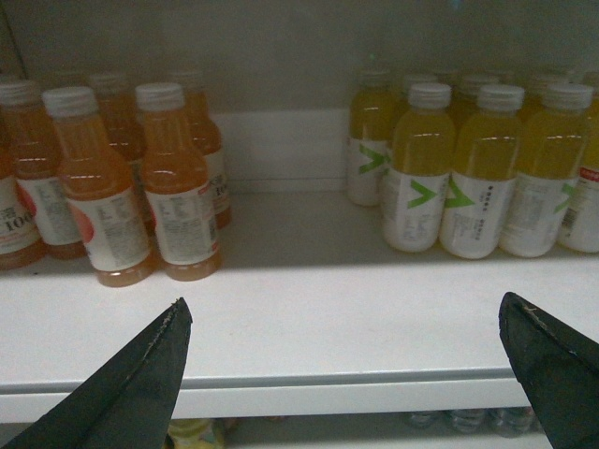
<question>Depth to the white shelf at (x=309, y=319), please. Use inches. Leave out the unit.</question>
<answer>14.0</answer>
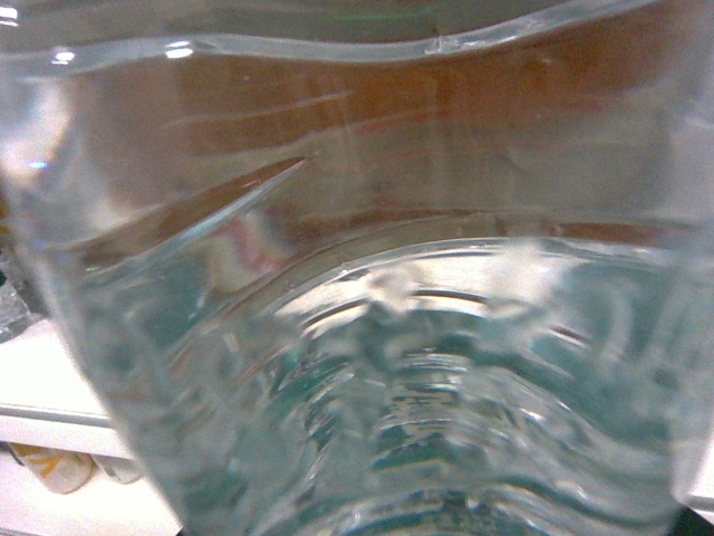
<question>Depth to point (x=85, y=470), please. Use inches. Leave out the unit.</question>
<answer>25.8</answer>
